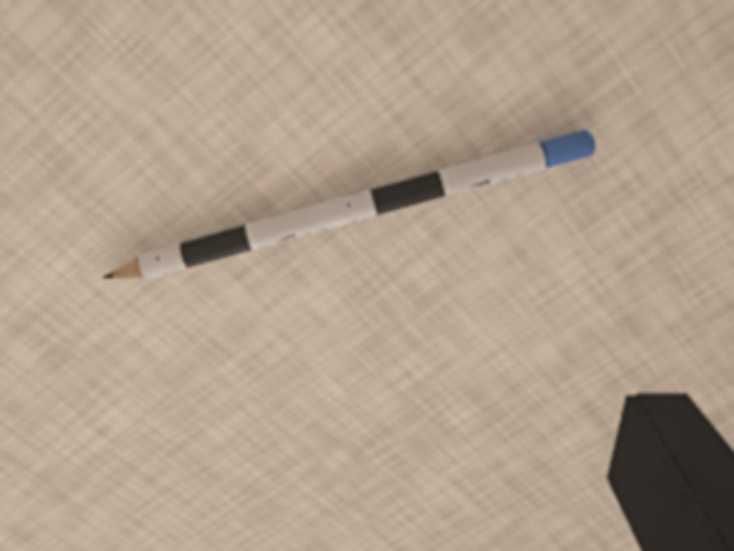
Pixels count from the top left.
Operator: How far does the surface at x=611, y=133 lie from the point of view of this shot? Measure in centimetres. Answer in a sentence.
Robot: The surface at x=611, y=133 appears at a camera distance of 20.0 centimetres.
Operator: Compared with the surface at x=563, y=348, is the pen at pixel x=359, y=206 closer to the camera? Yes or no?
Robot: Yes
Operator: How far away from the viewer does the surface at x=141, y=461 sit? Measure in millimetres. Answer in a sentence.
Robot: In this image, the depth of the surface at x=141, y=461 is roughly 240 millimetres.
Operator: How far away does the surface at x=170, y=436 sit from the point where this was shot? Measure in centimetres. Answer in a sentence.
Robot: From where the picture was taken, the surface at x=170, y=436 is about 23.6 centimetres away.
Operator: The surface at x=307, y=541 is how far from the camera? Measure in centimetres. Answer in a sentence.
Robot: The distance between the lens and the surface at x=307, y=541 is 26.7 centimetres.
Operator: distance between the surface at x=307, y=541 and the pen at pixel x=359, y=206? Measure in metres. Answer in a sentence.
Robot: A string stretched from the surface at x=307, y=541 to the pen at pixel x=359, y=206 would measure 0.130 metres.
